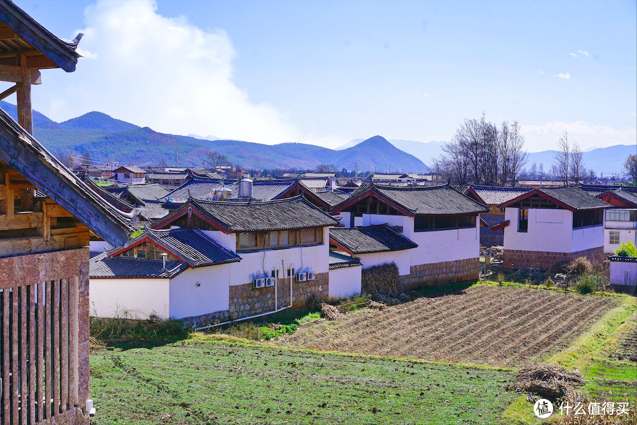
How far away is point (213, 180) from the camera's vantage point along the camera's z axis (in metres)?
43.4

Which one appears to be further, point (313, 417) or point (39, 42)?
point (313, 417)

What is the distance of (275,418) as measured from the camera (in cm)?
1027

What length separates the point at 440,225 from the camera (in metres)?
29.0

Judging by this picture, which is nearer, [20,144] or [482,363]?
[20,144]

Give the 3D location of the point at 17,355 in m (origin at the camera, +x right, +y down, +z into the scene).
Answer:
(-3.09, 1.47, 6.32)

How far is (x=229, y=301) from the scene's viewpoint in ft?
61.8

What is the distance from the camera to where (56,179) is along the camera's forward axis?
238 inches

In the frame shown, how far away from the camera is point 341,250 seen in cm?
2495

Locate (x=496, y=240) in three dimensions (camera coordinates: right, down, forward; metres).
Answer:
(11.73, 1.84, 40.66)

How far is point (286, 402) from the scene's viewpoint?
11.2 metres

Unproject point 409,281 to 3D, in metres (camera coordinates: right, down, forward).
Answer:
(3.97, 3.00, 26.91)

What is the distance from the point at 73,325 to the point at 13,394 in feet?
2.97

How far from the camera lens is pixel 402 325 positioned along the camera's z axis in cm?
2017

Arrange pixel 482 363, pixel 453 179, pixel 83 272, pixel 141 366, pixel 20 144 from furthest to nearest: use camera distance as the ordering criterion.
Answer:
1. pixel 453 179
2. pixel 482 363
3. pixel 141 366
4. pixel 83 272
5. pixel 20 144

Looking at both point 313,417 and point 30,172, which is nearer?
point 30,172

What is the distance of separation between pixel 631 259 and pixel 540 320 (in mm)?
9380

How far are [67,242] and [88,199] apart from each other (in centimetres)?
76

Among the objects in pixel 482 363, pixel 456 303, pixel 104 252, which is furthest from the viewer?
pixel 456 303

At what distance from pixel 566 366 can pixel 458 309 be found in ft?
27.0

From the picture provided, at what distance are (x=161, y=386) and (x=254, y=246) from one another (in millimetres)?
8797

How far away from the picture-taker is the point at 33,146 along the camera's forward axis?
19.1ft

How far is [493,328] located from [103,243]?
15110mm
